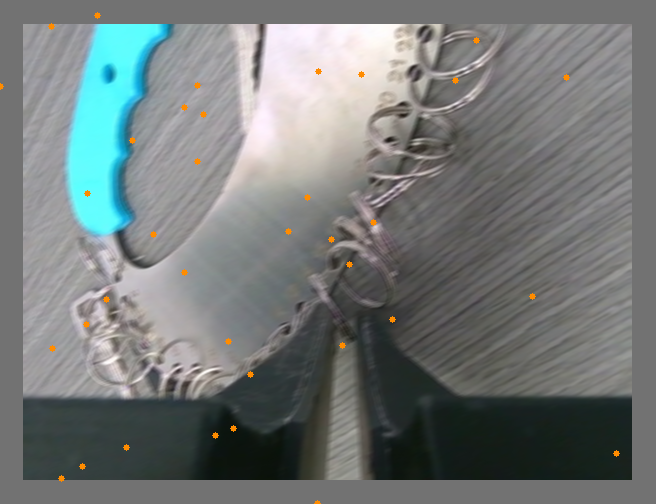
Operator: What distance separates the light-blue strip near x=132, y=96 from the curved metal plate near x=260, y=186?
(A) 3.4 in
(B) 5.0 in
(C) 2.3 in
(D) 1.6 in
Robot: C
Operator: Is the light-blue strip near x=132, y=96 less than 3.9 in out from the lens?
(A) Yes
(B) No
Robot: B
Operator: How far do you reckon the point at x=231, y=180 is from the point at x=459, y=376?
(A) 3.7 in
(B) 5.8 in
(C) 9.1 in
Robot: A
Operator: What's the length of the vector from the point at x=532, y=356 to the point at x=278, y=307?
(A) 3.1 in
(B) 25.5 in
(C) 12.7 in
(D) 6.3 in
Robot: A
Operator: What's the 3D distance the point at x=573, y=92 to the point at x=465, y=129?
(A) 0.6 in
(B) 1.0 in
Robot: B
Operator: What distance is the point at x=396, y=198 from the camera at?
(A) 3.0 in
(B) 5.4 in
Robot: B
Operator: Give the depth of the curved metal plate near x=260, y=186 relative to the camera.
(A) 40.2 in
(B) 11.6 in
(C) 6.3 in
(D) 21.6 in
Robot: C
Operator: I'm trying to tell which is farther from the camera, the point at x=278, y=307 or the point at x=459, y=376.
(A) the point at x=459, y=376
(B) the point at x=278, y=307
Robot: B
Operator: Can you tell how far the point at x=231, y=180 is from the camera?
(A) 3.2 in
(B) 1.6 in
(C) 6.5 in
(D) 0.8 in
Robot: C
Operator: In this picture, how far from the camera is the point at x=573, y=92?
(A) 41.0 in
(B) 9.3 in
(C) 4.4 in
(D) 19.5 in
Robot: C
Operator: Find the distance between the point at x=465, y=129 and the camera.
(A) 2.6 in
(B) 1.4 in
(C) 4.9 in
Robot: C
